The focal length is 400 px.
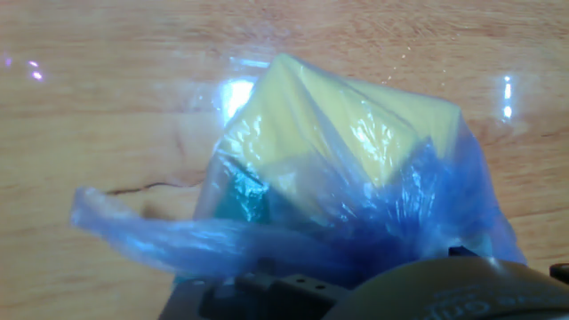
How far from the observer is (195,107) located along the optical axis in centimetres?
30.6

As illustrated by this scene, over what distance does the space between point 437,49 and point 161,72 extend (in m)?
0.218

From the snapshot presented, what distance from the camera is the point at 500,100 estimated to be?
1.071 ft

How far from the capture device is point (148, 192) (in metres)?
0.301

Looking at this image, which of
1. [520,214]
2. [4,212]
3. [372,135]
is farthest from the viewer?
[520,214]

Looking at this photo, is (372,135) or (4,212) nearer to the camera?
(372,135)

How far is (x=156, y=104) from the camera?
304mm

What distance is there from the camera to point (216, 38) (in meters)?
0.309

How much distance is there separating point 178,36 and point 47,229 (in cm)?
17.2

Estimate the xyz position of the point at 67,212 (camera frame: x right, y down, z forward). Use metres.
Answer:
(-0.163, 0.037, 0.295)

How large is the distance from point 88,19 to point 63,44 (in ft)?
0.085

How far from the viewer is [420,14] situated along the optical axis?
32.3 centimetres

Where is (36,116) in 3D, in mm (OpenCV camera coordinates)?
(-185, -33, 295)

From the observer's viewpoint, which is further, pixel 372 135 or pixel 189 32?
pixel 189 32

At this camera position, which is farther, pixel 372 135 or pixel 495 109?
pixel 495 109

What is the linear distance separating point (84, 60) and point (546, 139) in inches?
14.45

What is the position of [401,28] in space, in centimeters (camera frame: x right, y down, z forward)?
(8.9, -10.6, 32.2)

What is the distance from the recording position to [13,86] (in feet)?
0.966

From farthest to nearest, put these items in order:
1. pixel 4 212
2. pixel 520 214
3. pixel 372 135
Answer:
pixel 520 214, pixel 4 212, pixel 372 135

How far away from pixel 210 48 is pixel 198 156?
8.4 centimetres

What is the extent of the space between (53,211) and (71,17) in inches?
5.66

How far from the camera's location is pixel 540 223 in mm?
327

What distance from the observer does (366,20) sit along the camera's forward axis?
1.049ft
